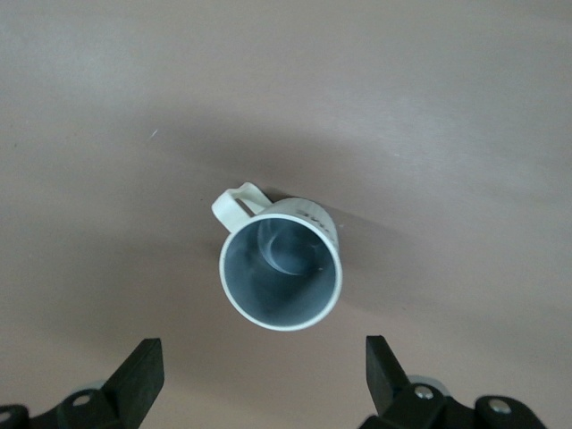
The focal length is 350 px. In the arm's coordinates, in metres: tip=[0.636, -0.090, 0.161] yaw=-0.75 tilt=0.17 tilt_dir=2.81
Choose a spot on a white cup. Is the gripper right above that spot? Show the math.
White cup: pixel (281, 265)
Spot straight below the gripper: (301, 248)
Offset right in the image ~ -0.020 m
Offset up in the image ~ -0.017 m
Image right, in the arm's axes = (cos(yaw), sin(yaw)) = (cos(-0.75), sin(-0.75)) = (0.732, -0.682)
Image up, in the arm's axes = (-sin(yaw), cos(yaw)) = (0.682, 0.732)
Move = offset right * image right + offset up * image up = -0.020 * (0.732, -0.682) + (-0.017) * (0.682, 0.732) = (-0.026, 0.001) m
Goal = tip + move = (0.636, -0.090) + (-0.026, 0.001) = (0.610, -0.089) m
Distance to move = sqrt((-0.026)**2 + 0.001**2) = 0.026 m
Lined up (within 0.02 m)? 0.026 >= 0.02, so no
